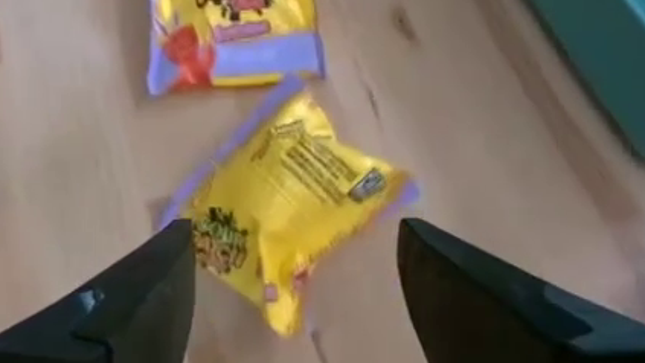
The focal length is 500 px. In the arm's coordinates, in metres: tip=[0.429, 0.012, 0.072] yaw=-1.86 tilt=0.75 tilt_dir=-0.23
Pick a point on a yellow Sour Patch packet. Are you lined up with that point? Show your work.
Yellow Sour Patch packet: at (232, 6)
Where the gripper would land if lowered vertically: (304, 287)
Gap right in the image ≈ -0.027 m
Gap up in the image ≈ 0.112 m
Image right, in the arm's axes = (cos(yaw), sin(yaw)) = (cos(-1.86), sin(-1.86)) = (-0.285, -0.958)
Image up, in the arm's axes = (-sin(yaw), cos(yaw)) = (0.958, -0.285)
Move = gap right * image right + gap up * image up = -0.027 * (-0.285, -0.958) + 0.112 * (0.958, -0.285) = (0.115, -0.006) m
Goal = tip + move = (0.429, 0.012) + (0.115, -0.006) = (0.544, 0.006) m
Distance to move = sqrt(0.115^2 + (-0.006)^2) = 0.115 m
Lined up (within 0.02 m)? 0.115 >= 0.02, so no
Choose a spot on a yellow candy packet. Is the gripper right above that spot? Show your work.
Yellow candy packet: at (287, 192)
Where the gripper would land if lowered vertically: (304, 287)
Gap right in the image ≈ -0.005 m
Gap up in the image ≈ 0.028 m
Image right, in the arm's axes = (cos(yaw), sin(yaw)) = (cos(-1.86), sin(-1.86)) = (-0.285, -0.958)
Image up, in the arm's axes = (-sin(yaw), cos(yaw)) = (0.958, -0.285)
Move = gap right * image right + gap up * image up = -0.005 * (-0.285, -0.958) + 0.028 * (0.958, -0.285) = (0.028, -0.003) m
Goal = tip + move = (0.429, 0.012) + (0.028, -0.003) = (0.457, 0.009) m
Distance to move = sqrt(0.028^2 + (-0.003)^2) = 0.028 m
Lined up (within 0.02 m)? 0.028 >= 0.02, so no
